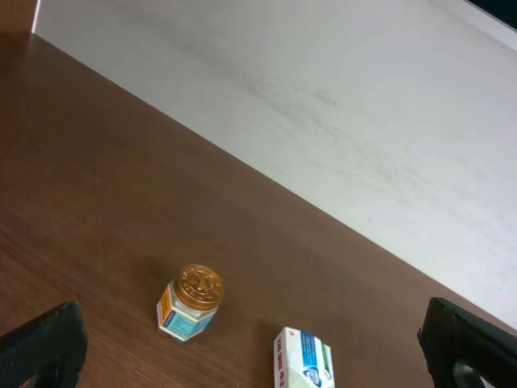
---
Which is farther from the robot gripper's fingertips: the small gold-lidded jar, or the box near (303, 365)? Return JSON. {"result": "box"}
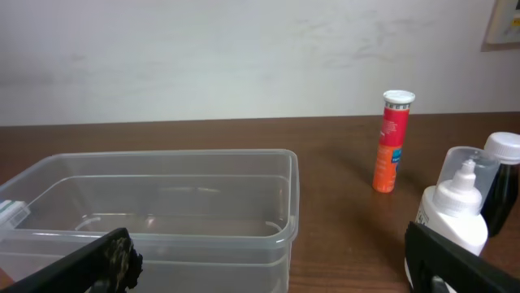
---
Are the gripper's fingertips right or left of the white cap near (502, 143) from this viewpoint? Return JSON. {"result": "left"}
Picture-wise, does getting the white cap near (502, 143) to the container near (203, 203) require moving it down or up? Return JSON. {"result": "down"}
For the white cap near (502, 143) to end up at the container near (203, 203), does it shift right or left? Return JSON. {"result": "left"}
